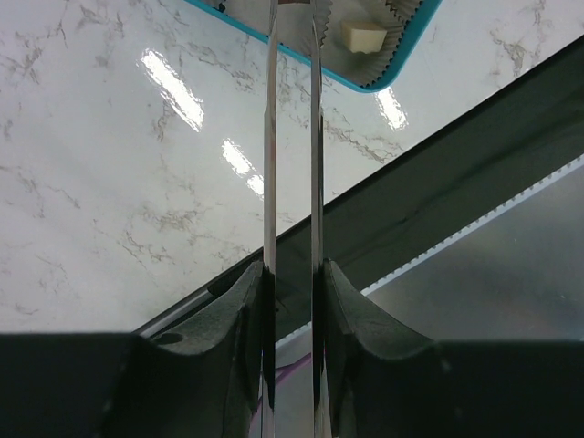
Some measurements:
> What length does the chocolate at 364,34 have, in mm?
31
